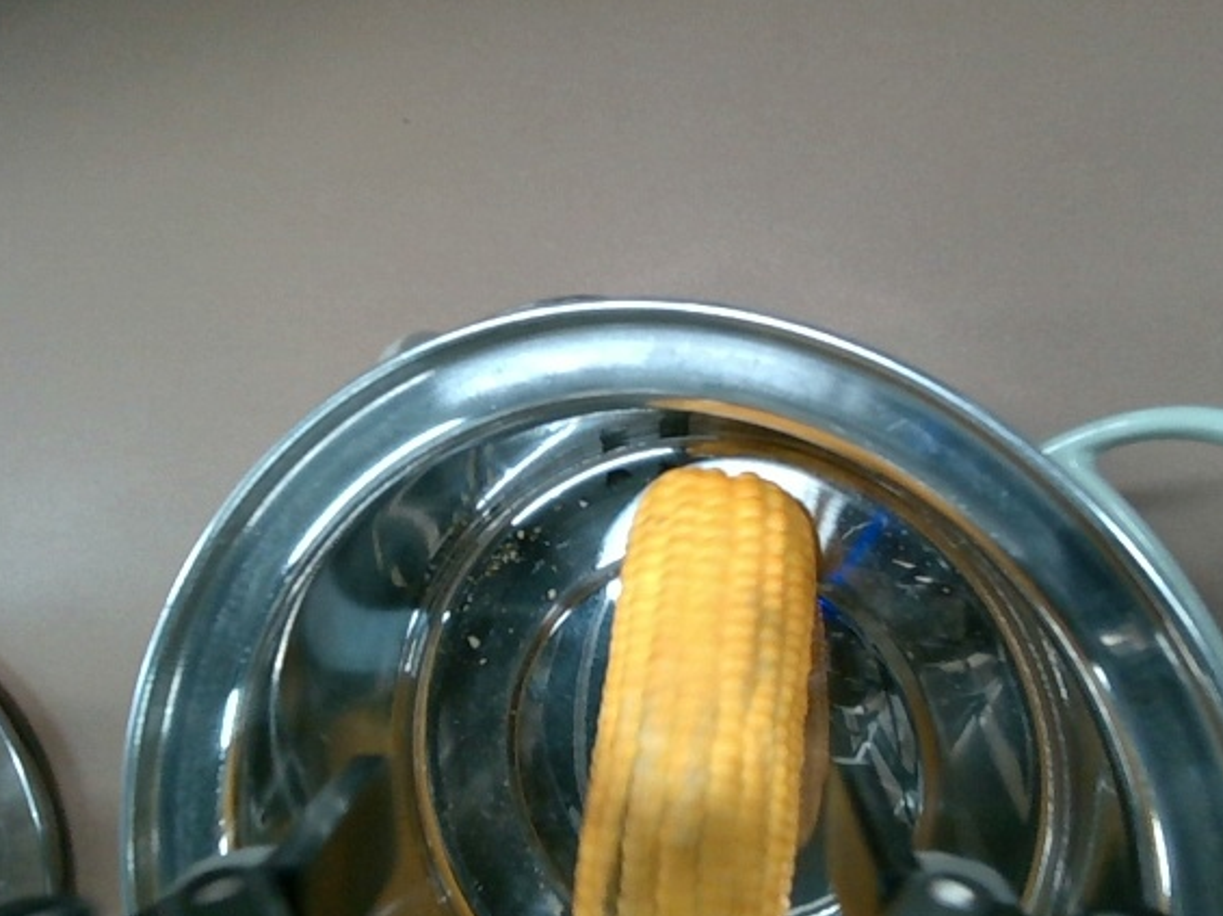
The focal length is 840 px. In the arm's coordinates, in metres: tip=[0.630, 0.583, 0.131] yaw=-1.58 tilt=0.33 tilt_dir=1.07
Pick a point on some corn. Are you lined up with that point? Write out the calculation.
Corn: at (691, 817)
Going straight down, the gripper lands at: (633, 776)
Gap right in the image ≈ 0.012 m
Gap up in the image ≈ -0.007 m
Image right, in the arm's axes = (cos(yaw), sin(yaw)) = (cos(-1.58), sin(-1.58)) = (-0.009, -1.000)
Image up, in the arm's axes = (-sin(yaw), cos(yaw)) = (1.000, -0.009)
Move = gap right * image right + gap up * image up = 0.012 * (-0.009, -1.000) + (-0.007) * (1.000, -0.009) = (-0.007, -0.012) m
Target = tip + move = (0.630, 0.583) + (-0.007, -0.012) = (0.623, 0.571) m
Length of the move = sqrt((-0.007)^2 + (-0.012)^2) = 0.014 m
Lined up (within 0.02 m)? 0.014 < 0.02, so yes
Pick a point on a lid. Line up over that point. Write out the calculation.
Lid: at (397, 594)
Going straight down, the gripper lands at: (633, 776)
Gap right in the image ≈ -0.068 m
Gap up in the image ≈ 0.034 m
Image right, in the arm's axes = (cos(yaw), sin(yaw)) = (cos(-1.58), sin(-1.58)) = (-0.009, -1.000)
Image up, in the arm's axes = (-sin(yaw), cos(yaw)) = (1.000, -0.009)
Move = gap right * image right + gap up * image up = -0.068 * (-0.009, -1.000) + 0.034 * (1.000, -0.009) = (0.035, 0.068) m
Target = tip + move = (0.630, 0.583) + (0.035, 0.068) = (0.665, 0.651) m
Length of the move = sqrt(0.035^2 + 0.068^2) = 0.076 m
Lined up already (within 0.02 m)? 0.076 >= 0.02, so no
